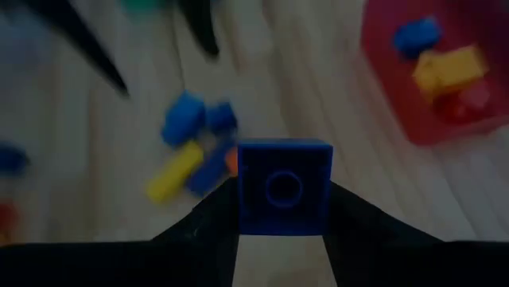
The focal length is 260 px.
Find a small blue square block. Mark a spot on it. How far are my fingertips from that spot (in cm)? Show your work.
Where the fingertips would meet: pixel (281, 188), depth ≈ 10.9 cm
Small blue square block: pixel (184, 123), depth ≈ 29.1 cm
Ahead = object depth − fingertip depth = 29.1 − 10.9 = 18.2 cm
Right of the fingertips ≈ -9.1 cm
Down from the fingertips ≈ -4.3 cm
Total distance = √(ahead² + right² + down²) = √(18.2² + (-9.1)² + (-4.3)²) = 20.8 cm
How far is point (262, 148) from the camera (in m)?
0.084
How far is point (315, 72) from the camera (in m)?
0.333
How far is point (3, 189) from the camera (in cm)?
31.9
